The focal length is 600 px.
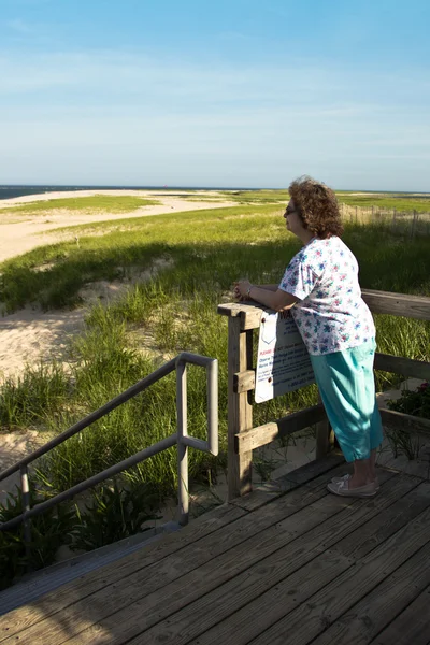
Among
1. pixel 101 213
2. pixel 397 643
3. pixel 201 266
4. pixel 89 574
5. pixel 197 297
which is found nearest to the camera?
pixel 397 643

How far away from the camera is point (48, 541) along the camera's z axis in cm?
425

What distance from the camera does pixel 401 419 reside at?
3.82 metres

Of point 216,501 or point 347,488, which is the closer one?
point 347,488

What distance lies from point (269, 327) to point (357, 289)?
501 millimetres

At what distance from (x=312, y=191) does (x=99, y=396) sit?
4175 mm

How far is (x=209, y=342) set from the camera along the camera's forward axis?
726 cm

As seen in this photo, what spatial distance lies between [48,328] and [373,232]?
12.9 m

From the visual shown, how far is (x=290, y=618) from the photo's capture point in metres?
2.38

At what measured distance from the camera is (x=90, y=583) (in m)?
2.68

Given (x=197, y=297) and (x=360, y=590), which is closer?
(x=360, y=590)

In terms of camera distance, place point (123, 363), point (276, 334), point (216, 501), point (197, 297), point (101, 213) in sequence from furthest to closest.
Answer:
point (101, 213), point (197, 297), point (123, 363), point (216, 501), point (276, 334)

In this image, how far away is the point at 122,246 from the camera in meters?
19.1

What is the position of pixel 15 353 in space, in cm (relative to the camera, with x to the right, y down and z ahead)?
(-316, 49, 956)

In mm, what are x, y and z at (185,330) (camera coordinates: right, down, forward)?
(-437, 119, 8906)

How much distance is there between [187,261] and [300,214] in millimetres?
11279

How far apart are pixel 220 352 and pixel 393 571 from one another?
432cm

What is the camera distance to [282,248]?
52.2 feet

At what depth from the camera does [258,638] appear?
2273 mm

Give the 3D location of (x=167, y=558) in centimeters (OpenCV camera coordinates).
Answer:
(-23, 111, 285)

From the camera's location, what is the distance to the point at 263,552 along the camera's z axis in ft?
9.41

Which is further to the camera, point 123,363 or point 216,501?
point 123,363

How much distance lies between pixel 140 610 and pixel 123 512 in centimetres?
178
